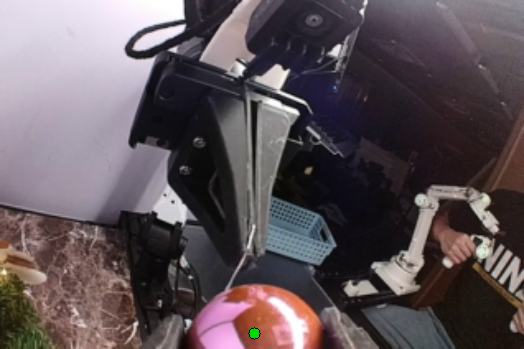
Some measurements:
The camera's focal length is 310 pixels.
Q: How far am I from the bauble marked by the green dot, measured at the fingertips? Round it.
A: Estimated at 2 cm.
